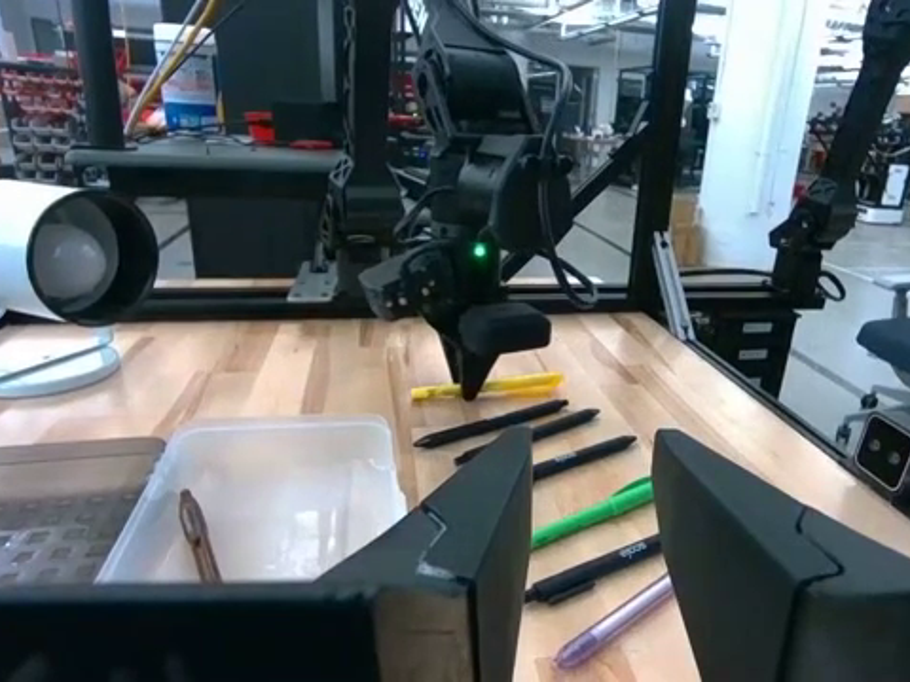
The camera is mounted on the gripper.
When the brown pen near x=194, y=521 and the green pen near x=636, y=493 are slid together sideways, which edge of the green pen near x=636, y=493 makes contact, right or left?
Left
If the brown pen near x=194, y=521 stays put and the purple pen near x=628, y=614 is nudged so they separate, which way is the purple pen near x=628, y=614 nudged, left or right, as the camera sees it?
Right
